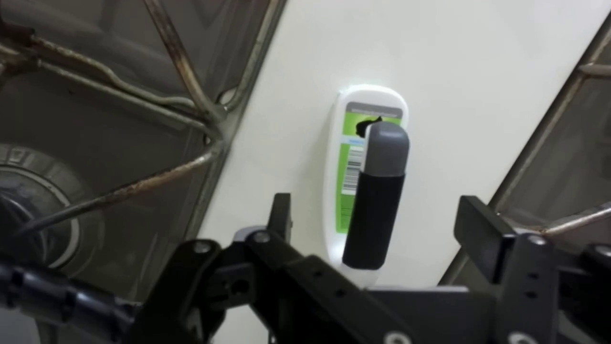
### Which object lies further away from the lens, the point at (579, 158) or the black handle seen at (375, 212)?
point at (579, 158)

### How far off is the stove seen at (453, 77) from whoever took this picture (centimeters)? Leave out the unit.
20.1

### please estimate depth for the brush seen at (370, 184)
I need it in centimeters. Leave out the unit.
14.8

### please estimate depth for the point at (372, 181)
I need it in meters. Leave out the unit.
0.148

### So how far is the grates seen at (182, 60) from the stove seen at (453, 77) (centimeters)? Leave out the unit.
14.7

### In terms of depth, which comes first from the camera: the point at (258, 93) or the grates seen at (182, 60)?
grates seen at (182, 60)

